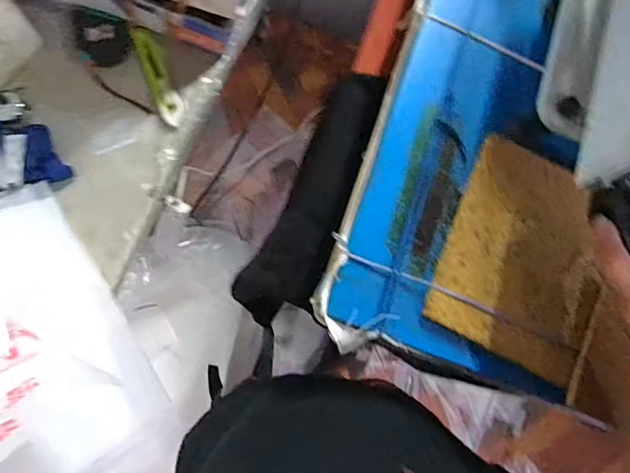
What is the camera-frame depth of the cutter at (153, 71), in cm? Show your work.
Edges: (137, 25), (178, 126)
Actual size across the line of sight ≈ 15.9 cm
Size in pixels = sqrt((178 - 137)^2 + (126 - 25)^2) = 109 px
Focal length ≈ 470 px
Distance = focal length * actual size / size in pixels = 470 * 15.9 / 109 = 68.6 cm
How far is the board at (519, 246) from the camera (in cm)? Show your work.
Edges: (565, 168), (493, 353)
Actual size across the line of sight ≈ 17.8 cm
Size in pixels = sqrt((565 - 493)^2 + (353 - 168)^2) = 199 px
Distance = focal length * actual size / size in pixels = 470 * 17.8 / 199 = 42.0 cm
